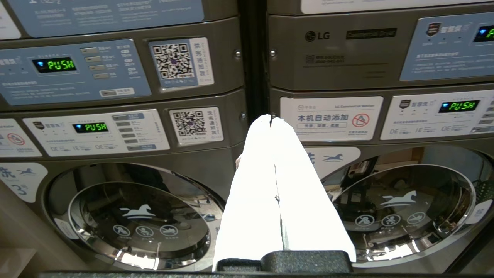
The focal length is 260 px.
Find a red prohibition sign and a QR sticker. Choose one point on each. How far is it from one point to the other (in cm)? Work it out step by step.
Red prohibition sign: pixel (361, 120), depth ≈ 52.1 cm
QR sticker: pixel (192, 123), depth ≈ 54.5 cm
Offset in the image plane ≈ 35.2 cm
Depth offset = 54.5 - 52.1 = 2.4 cm
Total distance = √(offset in the image plane² + depth offset²) = √(35.2² + 2.4²) = 35.3 cm
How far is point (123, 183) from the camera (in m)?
0.674
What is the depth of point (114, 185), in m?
0.683
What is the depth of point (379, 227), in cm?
78.0
